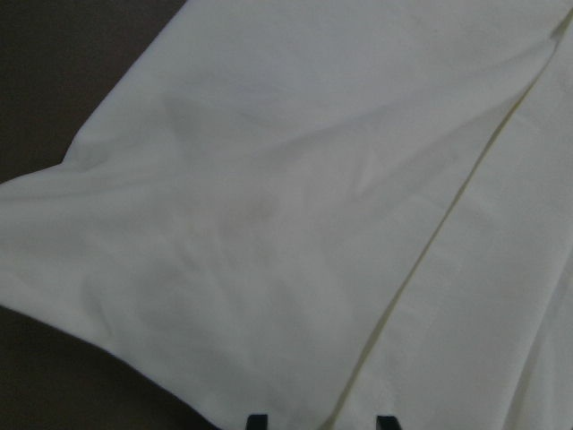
Q1. Let me know the depth of the spot at x=501, y=405.
A1. 18.9 centimeters

Q2. From where this photo was taken, how far away is the spot at x=445, y=261?
A2. 21.0 centimeters

Q3. Depth estimate for the spot at x=415, y=96, please.
A3. 24.4 centimeters

